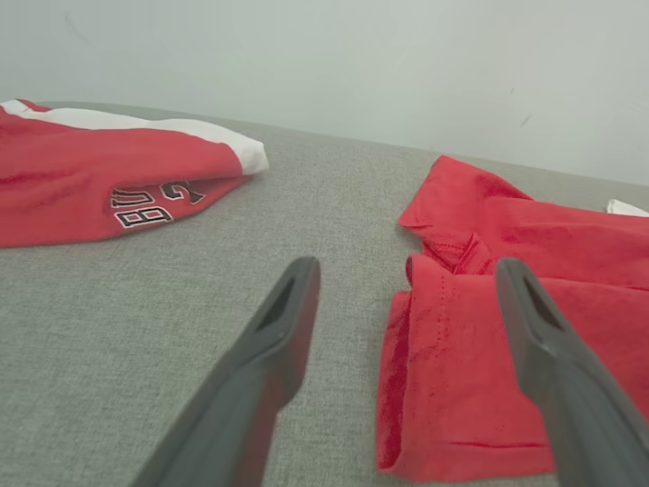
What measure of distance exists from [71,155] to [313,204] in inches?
5.58

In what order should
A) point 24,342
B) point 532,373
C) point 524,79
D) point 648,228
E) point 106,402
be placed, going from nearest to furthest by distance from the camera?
1. point 532,373
2. point 106,402
3. point 24,342
4. point 648,228
5. point 524,79

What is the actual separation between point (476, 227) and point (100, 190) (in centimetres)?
22.0

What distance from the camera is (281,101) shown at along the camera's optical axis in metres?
0.613

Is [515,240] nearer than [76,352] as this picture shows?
No

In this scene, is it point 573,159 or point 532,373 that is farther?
point 573,159

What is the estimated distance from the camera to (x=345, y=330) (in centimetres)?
21.8

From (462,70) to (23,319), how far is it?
0.541m

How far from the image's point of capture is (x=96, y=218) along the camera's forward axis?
25.6 centimetres

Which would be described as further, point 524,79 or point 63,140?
point 524,79

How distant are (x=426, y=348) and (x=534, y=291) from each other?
0.088 m

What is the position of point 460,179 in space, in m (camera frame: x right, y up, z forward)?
(0.094, 0.044, 0.294)

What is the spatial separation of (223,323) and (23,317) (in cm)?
9.0

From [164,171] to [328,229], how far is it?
10.1cm

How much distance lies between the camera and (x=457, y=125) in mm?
606

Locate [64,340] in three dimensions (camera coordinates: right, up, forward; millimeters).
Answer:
(-114, -43, 209)

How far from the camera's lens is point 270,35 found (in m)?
0.571

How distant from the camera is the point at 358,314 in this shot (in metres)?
0.226

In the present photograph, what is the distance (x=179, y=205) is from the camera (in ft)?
0.919

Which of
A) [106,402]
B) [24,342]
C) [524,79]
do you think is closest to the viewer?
[106,402]

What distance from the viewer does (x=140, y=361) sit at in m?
0.201

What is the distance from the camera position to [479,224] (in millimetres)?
282

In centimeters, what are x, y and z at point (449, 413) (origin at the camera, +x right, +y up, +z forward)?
(4.9, -6.6, 16.4)
